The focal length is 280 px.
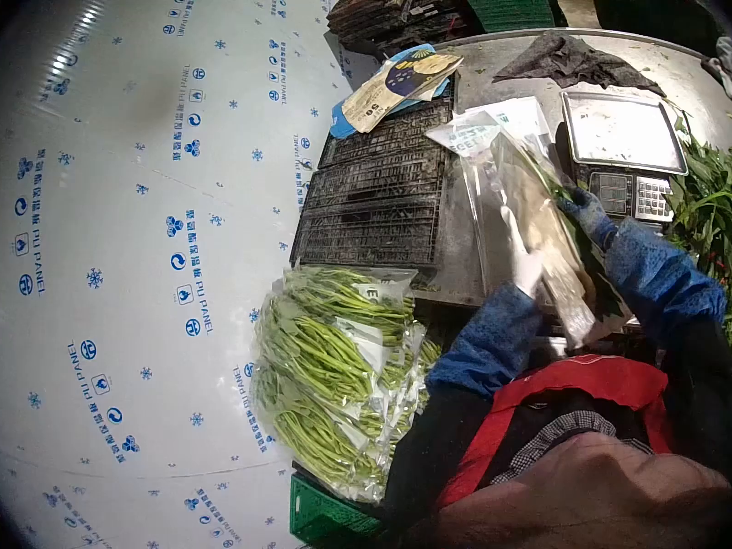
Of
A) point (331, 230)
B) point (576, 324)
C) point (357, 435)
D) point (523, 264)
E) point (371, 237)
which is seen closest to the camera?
point (576, 324)

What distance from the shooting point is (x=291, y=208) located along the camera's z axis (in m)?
1.083

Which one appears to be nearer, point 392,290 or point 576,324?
point 576,324

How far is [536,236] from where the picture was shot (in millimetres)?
440

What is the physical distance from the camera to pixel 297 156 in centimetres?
111.1

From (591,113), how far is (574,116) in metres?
0.063

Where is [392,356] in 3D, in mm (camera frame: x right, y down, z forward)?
(71, 219, 728)

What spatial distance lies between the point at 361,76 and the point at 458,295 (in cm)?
155.5

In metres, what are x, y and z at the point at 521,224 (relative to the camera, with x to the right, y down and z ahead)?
(0.294, -0.095, 0.468)

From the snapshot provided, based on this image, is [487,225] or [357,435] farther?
[487,225]

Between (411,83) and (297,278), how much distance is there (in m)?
0.858

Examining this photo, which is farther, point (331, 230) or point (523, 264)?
point (331, 230)

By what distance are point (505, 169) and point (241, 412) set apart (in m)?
1.094

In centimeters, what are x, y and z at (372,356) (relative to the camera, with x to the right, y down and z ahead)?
(1.6, 20.9, 69.5)

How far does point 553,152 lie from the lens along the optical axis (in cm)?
62.1

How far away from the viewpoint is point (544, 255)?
420mm

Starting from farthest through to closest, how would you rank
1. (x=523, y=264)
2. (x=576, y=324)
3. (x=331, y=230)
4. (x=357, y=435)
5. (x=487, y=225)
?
(x=331, y=230)
(x=487, y=225)
(x=357, y=435)
(x=523, y=264)
(x=576, y=324)

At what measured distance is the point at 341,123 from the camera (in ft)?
3.622

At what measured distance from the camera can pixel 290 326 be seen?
0.794 meters

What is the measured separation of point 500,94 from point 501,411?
0.969 metres

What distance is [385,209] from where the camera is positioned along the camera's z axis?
0.857 metres

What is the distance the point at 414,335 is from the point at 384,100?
885 mm

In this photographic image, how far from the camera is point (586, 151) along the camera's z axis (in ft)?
1.509
